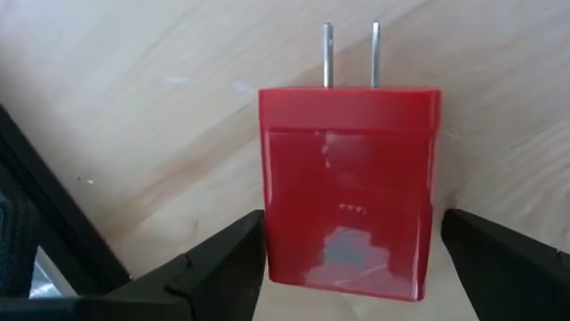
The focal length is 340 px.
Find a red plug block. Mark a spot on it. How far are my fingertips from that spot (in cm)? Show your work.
Where the fingertips would meet: pixel (357, 220), depth ≈ 11.0 cm
Red plug block: pixel (349, 136), depth ≈ 8.6 cm
Ahead = object depth − fingertip depth = 8.6 − 11.0 = -2.4 cm
Right of the fingertips ≈ -0.4 cm
Down from the fingertips ≈ -2.5 cm
Straight-line distance = √(ahead² + right² + down²) = √((-2.4)² + (-0.4)² + (-2.5)²) = 3.5 cm
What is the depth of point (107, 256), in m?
0.139
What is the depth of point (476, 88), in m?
0.098
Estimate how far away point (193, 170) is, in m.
0.124
